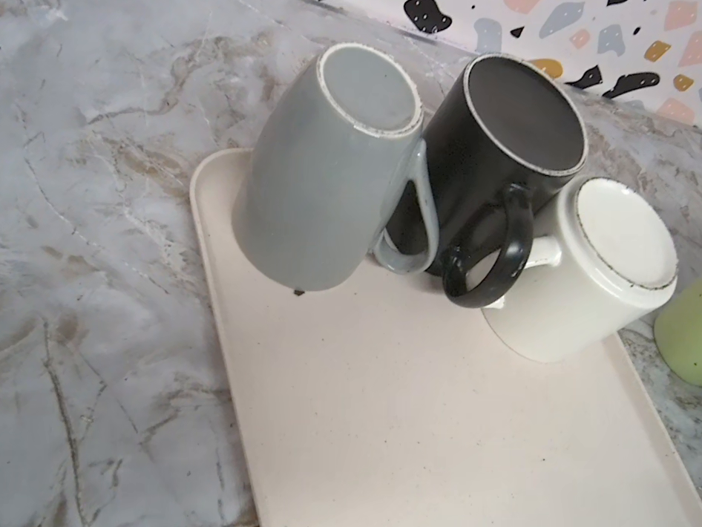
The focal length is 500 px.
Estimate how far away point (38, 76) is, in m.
0.286
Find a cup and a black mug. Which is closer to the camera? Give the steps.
Cup: pixel (338, 156), depth ~ 21.1 cm
Black mug: pixel (506, 137), depth ~ 24.4 cm
Compare the depths: 21.1 < 24.4
Closer: cup
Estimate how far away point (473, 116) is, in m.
0.243
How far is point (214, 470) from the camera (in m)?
0.230
